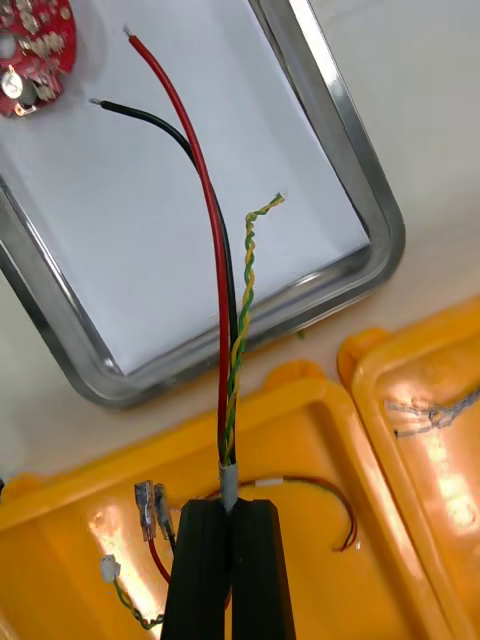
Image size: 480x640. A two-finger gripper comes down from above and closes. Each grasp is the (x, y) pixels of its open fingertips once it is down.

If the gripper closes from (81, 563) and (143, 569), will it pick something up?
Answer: Yes

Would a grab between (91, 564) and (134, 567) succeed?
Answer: Yes

